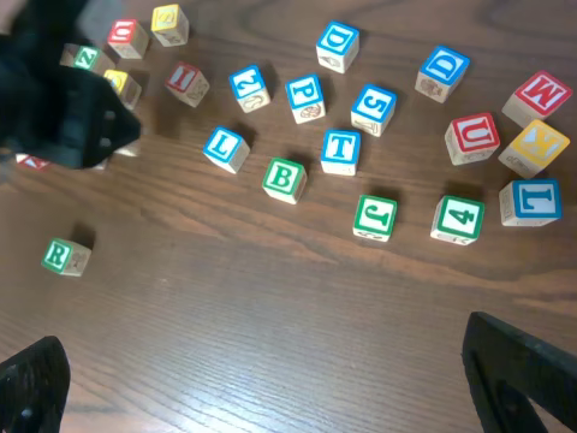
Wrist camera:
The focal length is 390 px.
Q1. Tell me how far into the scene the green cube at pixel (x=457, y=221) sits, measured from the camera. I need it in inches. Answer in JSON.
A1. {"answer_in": 11.8}

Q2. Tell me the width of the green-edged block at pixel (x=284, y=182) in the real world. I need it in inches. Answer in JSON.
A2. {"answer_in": 1.3}

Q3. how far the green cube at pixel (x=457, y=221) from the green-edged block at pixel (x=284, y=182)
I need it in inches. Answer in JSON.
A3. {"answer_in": 5.6}

